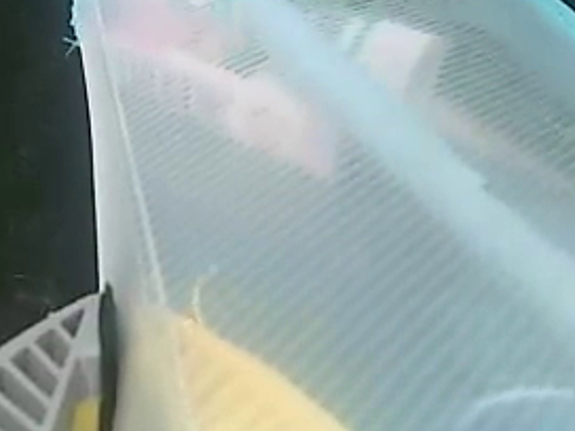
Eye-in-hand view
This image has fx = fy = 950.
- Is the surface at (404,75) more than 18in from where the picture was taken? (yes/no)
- no
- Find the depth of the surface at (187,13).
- approx. 9.5in
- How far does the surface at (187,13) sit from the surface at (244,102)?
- approx. 1.2in
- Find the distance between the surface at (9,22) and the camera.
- approx. 10.1in
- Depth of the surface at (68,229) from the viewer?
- approx. 10.2in
